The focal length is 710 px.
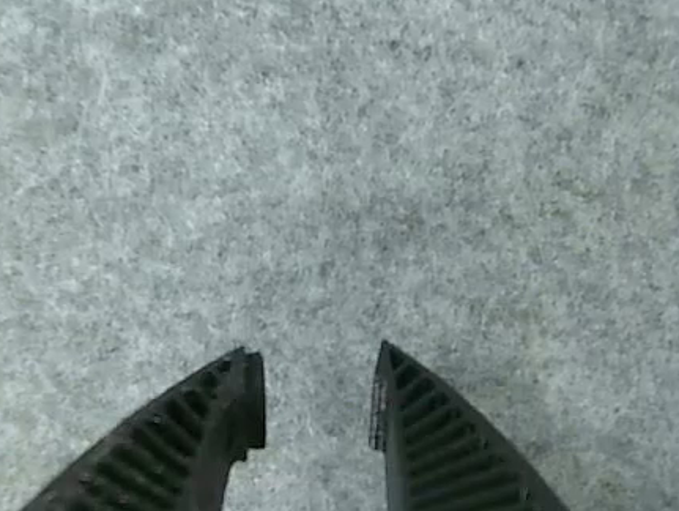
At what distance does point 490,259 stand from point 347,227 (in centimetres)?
3.0

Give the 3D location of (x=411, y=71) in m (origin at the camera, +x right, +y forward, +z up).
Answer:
(0.014, 0.143, 0.036)

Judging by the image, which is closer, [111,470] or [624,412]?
[111,470]

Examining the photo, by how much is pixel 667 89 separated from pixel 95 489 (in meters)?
0.13

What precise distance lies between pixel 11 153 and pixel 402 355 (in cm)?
8.3

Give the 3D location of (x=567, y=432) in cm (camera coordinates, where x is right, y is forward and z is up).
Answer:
(4.7, 14.8, -3.6)

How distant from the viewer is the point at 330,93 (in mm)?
141

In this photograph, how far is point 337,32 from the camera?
0.14 meters

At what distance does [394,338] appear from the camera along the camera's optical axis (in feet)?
0.47

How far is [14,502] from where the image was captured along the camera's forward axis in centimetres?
13.7

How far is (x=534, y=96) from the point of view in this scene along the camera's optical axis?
0.15 meters

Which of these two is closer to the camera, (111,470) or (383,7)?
(111,470)

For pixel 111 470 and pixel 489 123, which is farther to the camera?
pixel 489 123

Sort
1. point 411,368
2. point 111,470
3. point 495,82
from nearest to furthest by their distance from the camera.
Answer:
point 111,470
point 411,368
point 495,82

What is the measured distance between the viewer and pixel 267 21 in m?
0.14

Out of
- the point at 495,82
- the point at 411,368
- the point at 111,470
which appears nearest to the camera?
the point at 111,470

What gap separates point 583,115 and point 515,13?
0.96 inches

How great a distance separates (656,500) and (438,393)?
0.07 metres

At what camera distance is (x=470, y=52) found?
5.66 inches

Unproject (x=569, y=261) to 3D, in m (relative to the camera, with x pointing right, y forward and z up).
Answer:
(0.046, 0.148, -0.001)

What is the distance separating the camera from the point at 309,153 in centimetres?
14.1

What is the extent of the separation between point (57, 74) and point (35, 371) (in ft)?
0.19

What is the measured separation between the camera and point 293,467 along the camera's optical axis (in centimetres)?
14.3
